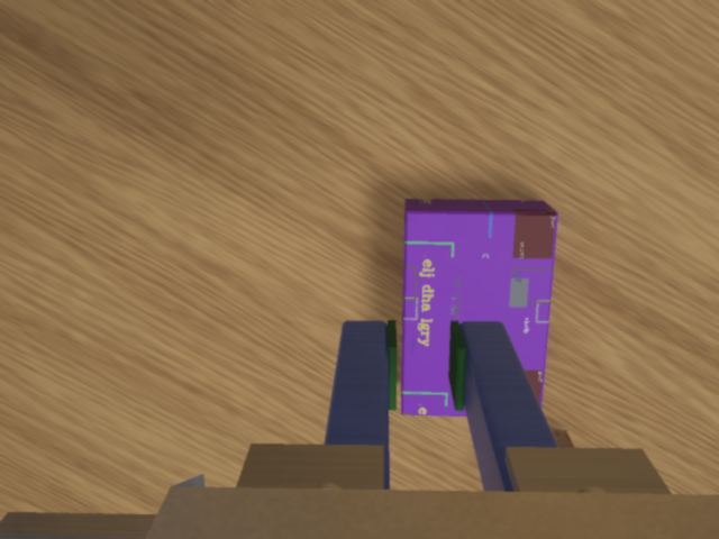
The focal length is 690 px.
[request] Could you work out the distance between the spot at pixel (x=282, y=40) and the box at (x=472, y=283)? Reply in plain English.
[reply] Estimated: 11.9 cm.
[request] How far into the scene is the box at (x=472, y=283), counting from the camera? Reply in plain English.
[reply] Roughly 26.1 cm.
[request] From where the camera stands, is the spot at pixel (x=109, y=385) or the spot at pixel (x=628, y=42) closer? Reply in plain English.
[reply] The spot at pixel (x=628, y=42) sits closer.
